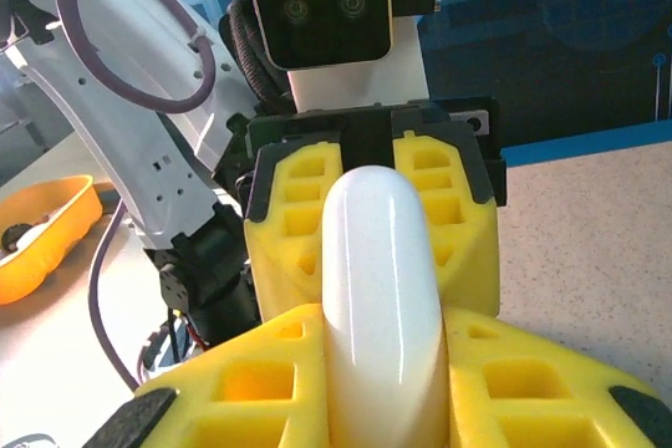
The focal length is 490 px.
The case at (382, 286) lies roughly 1.6 cm from the fingertips.
